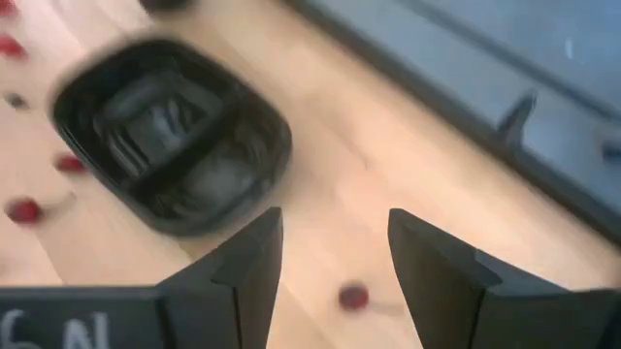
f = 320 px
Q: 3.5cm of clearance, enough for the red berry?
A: yes
